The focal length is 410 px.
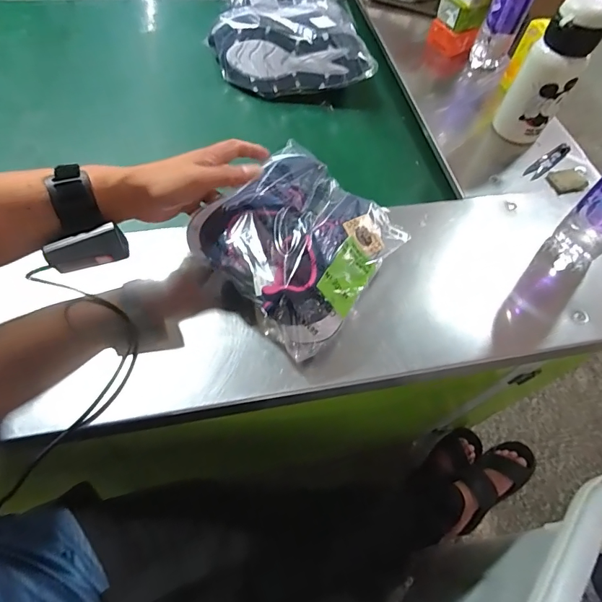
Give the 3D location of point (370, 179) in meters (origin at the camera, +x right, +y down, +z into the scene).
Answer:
(0.116, -0.203, 0.677)

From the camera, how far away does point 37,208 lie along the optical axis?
0.364 m

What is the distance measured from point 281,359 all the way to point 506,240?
1.156 feet

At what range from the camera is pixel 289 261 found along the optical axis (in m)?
0.401

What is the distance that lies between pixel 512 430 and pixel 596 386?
0.323 meters

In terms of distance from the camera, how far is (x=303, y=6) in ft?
2.447

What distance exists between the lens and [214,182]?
406 mm

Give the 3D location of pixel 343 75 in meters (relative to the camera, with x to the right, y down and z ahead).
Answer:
(0.074, -0.389, 0.700)

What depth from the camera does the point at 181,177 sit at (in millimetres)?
398

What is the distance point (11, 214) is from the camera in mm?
356

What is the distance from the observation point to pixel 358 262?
43.0 centimetres

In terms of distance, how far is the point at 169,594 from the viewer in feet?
1.276

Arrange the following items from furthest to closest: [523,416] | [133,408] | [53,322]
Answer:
[523,416] > [53,322] > [133,408]

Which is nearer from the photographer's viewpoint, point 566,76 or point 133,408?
point 133,408

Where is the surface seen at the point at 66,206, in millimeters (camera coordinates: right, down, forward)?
(-214, -87, 371)

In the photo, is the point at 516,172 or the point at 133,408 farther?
the point at 516,172

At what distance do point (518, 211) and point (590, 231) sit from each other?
107 millimetres

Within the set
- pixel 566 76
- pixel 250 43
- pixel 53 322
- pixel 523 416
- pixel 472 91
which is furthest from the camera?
pixel 523 416

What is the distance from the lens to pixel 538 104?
60.9cm

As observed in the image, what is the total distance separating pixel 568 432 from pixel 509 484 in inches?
15.83

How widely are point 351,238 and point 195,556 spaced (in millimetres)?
380

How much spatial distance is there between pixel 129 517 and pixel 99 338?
20.3cm

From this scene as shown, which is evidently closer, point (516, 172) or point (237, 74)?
point (516, 172)
